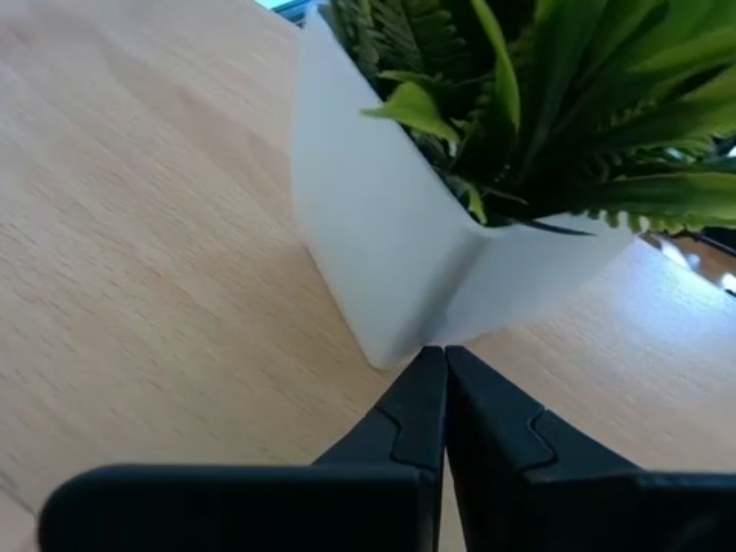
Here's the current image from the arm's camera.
For pixel <503, 235> versus pixel <178, 285>, closer to the camera is pixel <503, 235>.
Depth comparison of pixel <181, 239> and pixel <100, 63>: the farther is pixel <100, 63>.
From the lens, pixel <183, 52> is about 8 inches away.
The distance of pixel <178, 285> from pixel <503, 235> is about 3 inches.
The depth of pixel <477, 411> is 3 inches.
